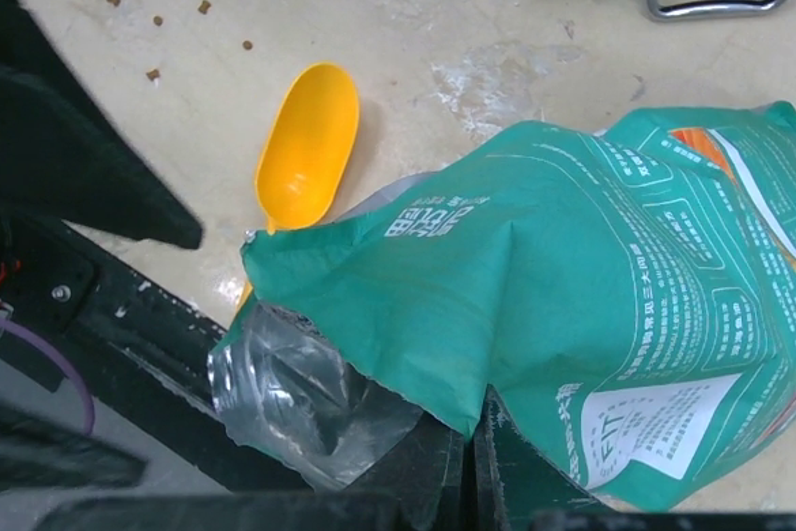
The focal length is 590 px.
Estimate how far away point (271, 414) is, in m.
0.190
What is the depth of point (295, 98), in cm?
42.8
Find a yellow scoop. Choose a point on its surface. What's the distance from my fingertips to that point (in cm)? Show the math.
Where the fingertips would meet: pixel (467, 429), depth: about 14.8 cm
Yellow scoop: pixel (309, 145), depth: about 44.6 cm
Forward = object depth - fingertip depth = 44.6 - 14.8 = 29.8 cm
Right of the fingertips: about -12.3 cm
Down from the fingertips: about -16.2 cm
Distance = sqrt(forward^2 + right^2 + down^2) = sqrt(29.8^2 + (-12.3)^2 + (-16.2)^2) = 36.1 cm
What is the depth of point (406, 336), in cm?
12.7
